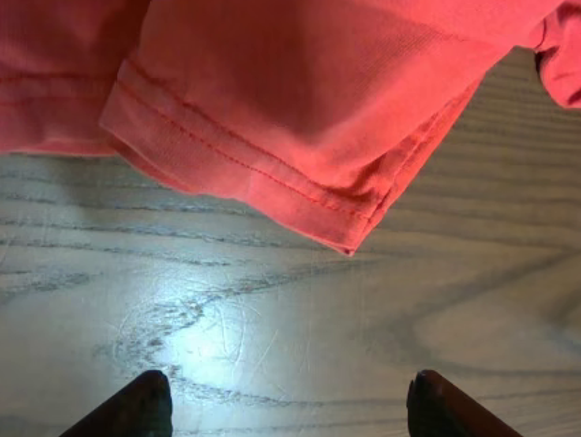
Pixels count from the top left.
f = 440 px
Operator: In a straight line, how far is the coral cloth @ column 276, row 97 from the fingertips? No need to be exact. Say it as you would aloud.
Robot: three inches
